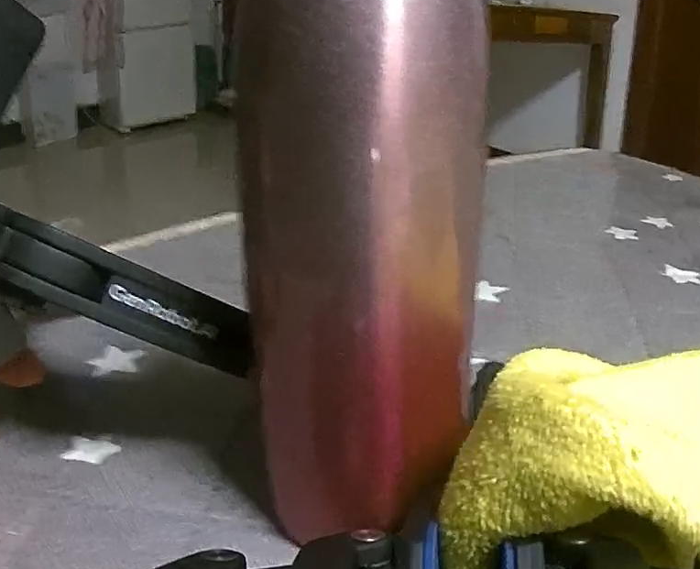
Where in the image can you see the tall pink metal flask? x=362, y=221
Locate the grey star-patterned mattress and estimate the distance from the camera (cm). x=692, y=294, 33.8 cm
